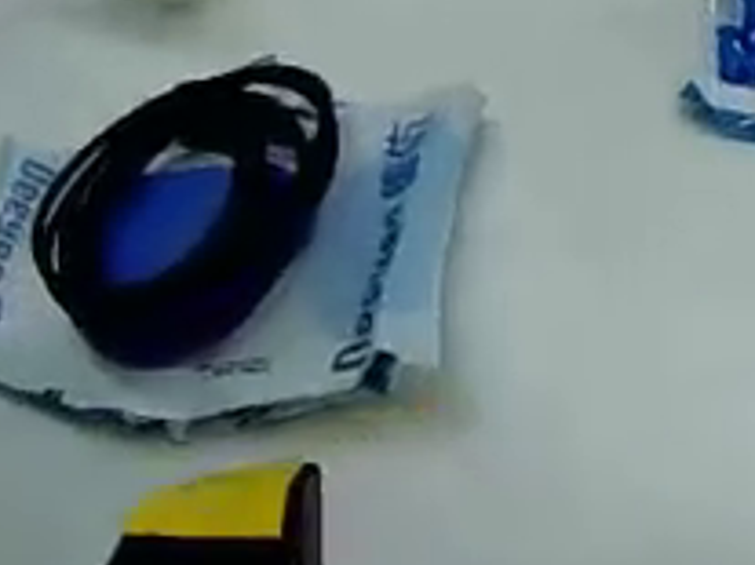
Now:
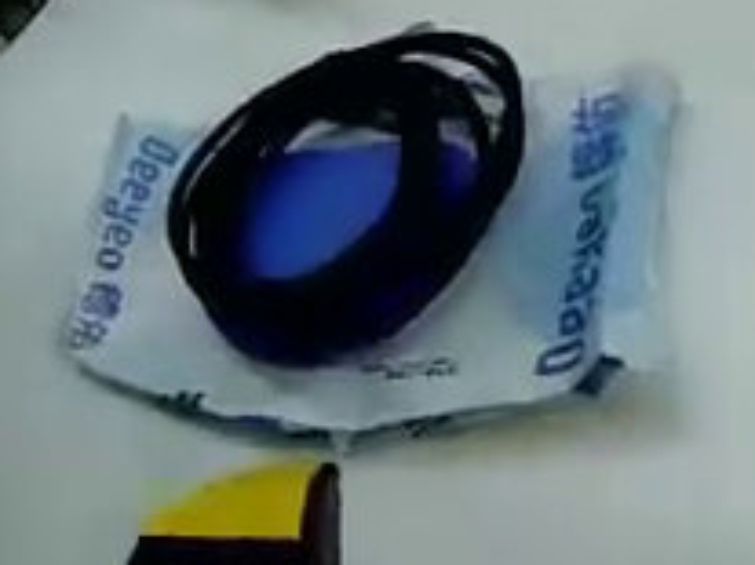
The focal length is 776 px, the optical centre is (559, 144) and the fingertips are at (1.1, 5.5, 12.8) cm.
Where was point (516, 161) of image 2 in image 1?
[327, 181]
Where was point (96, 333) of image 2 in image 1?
out of view
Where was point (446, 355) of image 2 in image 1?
[261, 354]
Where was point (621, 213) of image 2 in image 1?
[410, 223]
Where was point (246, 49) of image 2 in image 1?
[120, 78]
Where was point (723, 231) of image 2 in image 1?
[513, 242]
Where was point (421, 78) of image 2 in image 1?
[258, 106]
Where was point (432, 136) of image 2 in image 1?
[260, 159]
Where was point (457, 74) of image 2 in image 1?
[288, 102]
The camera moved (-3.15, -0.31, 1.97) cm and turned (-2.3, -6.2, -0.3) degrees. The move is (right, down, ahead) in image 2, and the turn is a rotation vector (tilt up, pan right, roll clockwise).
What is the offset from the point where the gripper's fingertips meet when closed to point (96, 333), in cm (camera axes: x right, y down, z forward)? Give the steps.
Same point in image 1: out of view, so can't triangulate
Estimated depth ~ 22.8 cm
Right of the camera ~ -16.0 cm
Down from the camera ~ 6.5 cm
Offset = (right, down, depth) - fingertips = (-16.0, 6.5, 22.8) - (1.1, 5.5, 12.8) = (-17.1, 1.0, 10.0) cm
Would closing now pinch that exact spot? no
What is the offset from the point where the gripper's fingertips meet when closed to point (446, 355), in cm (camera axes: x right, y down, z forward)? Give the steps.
Same point in image 1: (261, 354)
Lens distortion: too large to triangulate
Estimated depth ~ 18.6 cm
Right of the camera ~ -2.8 cm
Down from the camera ~ 5.2 cm
Offset = (right, down, depth) - fingertips = (-2.8, 5.2, 18.6) - (1.1, 5.5, 12.8) = (-3.9, -0.3, 5.8) cm
Would closing now pinch that exact spot? no
